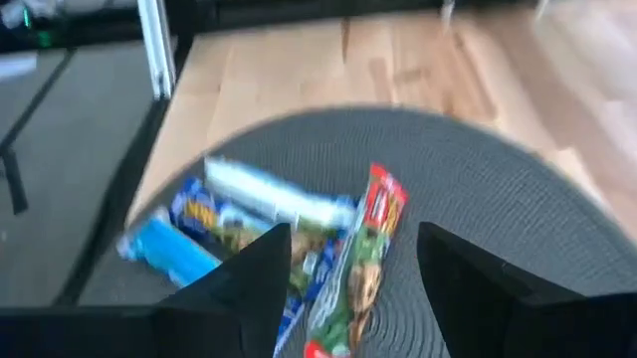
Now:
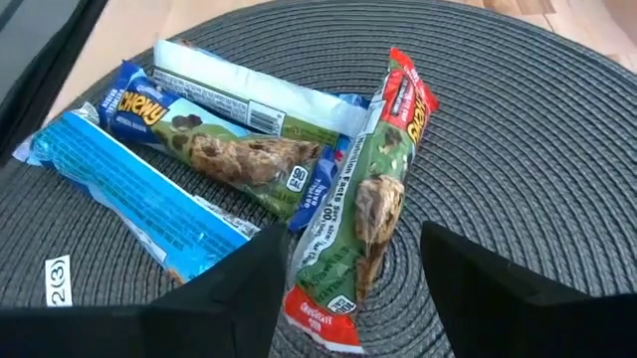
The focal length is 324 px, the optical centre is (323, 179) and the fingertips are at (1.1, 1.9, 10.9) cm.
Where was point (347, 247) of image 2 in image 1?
[343, 313]
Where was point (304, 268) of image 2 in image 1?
[315, 327]
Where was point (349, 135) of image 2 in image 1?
[344, 230]
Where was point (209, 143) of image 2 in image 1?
[249, 238]
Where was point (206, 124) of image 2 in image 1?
[246, 223]
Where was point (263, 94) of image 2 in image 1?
[283, 200]
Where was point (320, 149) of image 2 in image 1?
[324, 242]
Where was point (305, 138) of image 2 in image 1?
[313, 234]
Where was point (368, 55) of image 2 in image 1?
[358, 158]
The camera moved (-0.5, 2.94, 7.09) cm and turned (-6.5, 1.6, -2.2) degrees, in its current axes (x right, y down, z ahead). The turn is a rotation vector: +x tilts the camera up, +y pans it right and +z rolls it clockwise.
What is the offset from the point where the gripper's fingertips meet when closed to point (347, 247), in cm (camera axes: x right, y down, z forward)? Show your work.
Match in image 1: (343, 313)
Lens distortion: small
Corrected for the turn = (343, 313) rotated by (6.5, -1.6, 2.2) degrees = (329, 272)
Disparity in y = 272 - 247 = 25 px
Pixels from centre = 272 - 179 = 93 px
Depth = (focal length * move down - pixels from centre * move ahead) / disparity = (324 * 2.94 - 93 * 7.09) / 25 = (952.56 - 659.37) / 25 = 293.19 / 25 = 11.7 cm
Right of the camera = (x - centre x) * depth / focal length = (347 - 323) * 11.7 / 324 = 0.9 cm
Down from the camera = (y - centre y) * depth / focal length = (247 - 179) * 11.7 / 324 = 2.5 cm
From the fingertips = (right, down, depth) - fingertips = (0.9, 2.5, 11.7) - (1.1, 1.9, 10.9) = (-0.2, 0.6, 0.8) cm
Is that point where the fingertips would close? maybe
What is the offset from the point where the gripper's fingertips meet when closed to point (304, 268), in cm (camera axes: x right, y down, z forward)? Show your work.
Match in image 1: (315, 327)
Lens distortion: small, but the point shifts too little to triangulate reliably
Estimated depth ≈ 11.1 cm
Right of the camera = (x - centre x) * depth / focal length = (304 - 323) * 11.1 / 324 = -0.7 cm
Down from the camera = (y - centre y) * depth / focal length = (268 - 179) * 11.1 / 324 = 3.0 cm
From the fingertips = (right, down, depth) - fingertips = (-0.7, 3.0, 11.1) - (1.1, 1.9, 10.9) = (-1.8, 1.1, 0.2) cm
Is that point where the fingertips would close? maybe
